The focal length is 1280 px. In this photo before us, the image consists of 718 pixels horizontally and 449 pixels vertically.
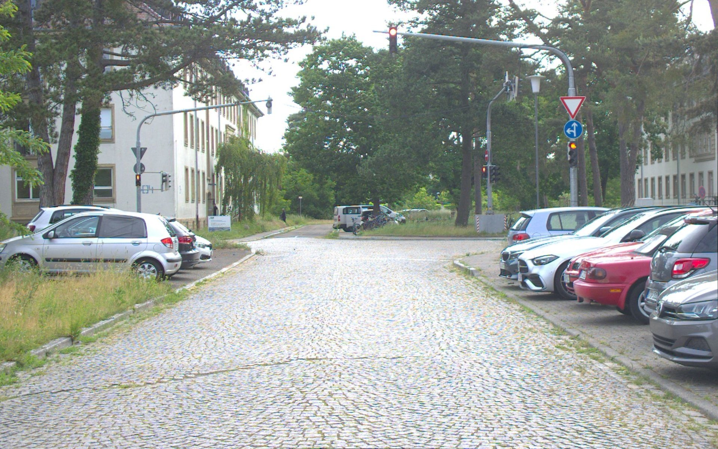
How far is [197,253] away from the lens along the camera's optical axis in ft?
92.8

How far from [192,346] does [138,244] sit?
1126cm

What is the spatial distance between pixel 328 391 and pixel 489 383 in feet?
5.18

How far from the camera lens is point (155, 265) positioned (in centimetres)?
2548

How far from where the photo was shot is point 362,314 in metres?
18.1

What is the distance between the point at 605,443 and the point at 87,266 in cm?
1841

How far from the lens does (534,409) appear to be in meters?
9.69

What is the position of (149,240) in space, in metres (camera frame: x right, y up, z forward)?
(-4.12, -0.41, 25.50)

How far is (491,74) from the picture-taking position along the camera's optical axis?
71.5 meters

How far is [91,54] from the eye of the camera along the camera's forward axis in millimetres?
43985

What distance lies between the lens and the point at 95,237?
26339 millimetres

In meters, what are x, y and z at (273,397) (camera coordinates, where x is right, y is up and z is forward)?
(-0.66, -1.42, 10.31)

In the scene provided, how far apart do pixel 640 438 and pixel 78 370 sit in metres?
6.23

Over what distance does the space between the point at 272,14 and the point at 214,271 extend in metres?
15.5

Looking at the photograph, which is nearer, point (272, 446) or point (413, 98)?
point (272, 446)

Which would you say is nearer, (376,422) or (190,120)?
(376,422)

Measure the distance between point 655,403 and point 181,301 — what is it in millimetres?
12890

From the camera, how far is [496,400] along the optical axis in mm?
10113

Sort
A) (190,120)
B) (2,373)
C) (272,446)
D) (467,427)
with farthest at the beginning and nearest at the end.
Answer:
(190,120)
(2,373)
(467,427)
(272,446)

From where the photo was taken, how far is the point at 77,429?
29.7 ft

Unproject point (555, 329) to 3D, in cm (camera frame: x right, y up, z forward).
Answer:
(260, -142, 1672)

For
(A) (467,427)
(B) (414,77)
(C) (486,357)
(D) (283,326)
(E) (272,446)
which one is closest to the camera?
(E) (272,446)

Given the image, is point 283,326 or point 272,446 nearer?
point 272,446
